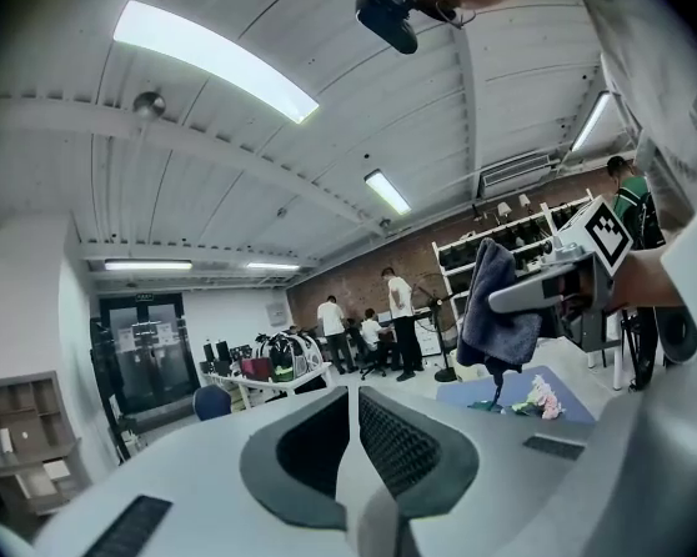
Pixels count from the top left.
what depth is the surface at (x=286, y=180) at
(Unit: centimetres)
190.4
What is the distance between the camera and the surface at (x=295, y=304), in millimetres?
5765
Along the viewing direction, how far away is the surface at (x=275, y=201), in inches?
95.1
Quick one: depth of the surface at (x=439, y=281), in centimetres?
354.5
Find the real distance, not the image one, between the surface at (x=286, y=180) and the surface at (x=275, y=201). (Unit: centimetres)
60.5
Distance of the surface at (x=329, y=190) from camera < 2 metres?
Nope.
